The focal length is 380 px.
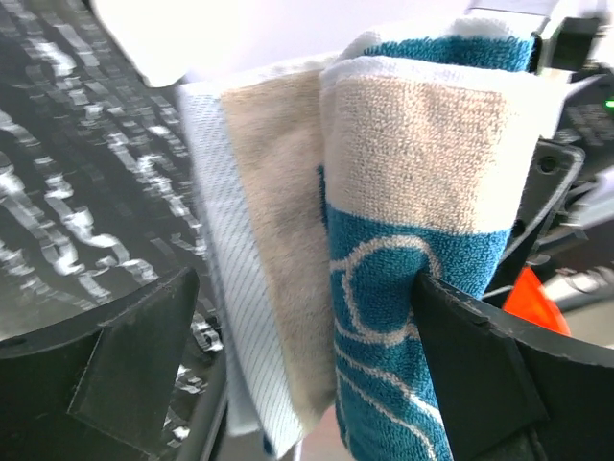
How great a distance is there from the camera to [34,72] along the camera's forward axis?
0.368 meters

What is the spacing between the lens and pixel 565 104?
239mm

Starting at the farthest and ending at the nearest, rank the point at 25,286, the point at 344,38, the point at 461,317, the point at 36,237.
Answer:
the point at 344,38, the point at 36,237, the point at 25,286, the point at 461,317

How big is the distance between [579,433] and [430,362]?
0.228 feet

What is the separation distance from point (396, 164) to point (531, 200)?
0.096 metres

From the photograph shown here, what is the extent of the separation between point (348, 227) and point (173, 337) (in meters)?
0.071

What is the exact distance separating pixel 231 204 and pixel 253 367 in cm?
6.8

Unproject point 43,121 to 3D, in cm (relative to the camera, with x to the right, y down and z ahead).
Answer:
(-25.3, -10.7, 35.3)

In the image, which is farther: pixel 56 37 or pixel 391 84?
pixel 56 37

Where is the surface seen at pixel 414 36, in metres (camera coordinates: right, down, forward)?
(0.034, -0.064, 0.120)

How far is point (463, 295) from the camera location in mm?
116

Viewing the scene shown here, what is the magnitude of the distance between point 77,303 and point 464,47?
1.062 ft

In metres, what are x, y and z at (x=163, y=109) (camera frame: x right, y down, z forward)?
(-0.216, -0.185, 0.555)

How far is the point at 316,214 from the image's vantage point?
159mm

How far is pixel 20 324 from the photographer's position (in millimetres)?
260

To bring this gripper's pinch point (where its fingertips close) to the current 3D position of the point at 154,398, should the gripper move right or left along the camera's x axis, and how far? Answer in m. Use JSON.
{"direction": "left", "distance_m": 0.044}

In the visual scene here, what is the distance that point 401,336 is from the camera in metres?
0.141

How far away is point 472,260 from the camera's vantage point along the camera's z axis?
0.413 feet

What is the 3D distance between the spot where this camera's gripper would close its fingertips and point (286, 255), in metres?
0.015

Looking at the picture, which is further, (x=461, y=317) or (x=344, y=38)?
(x=344, y=38)

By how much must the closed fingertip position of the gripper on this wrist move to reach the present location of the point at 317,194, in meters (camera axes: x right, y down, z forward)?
(0.006, -0.036, 0.008)

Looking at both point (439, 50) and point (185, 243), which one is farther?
point (185, 243)

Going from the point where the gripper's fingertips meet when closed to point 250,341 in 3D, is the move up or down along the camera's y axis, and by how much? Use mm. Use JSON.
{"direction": "down", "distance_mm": 25}

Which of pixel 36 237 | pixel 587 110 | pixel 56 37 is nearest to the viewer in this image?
pixel 587 110

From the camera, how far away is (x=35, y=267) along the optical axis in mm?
285

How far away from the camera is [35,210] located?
306 mm

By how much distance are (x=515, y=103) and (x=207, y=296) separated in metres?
0.407
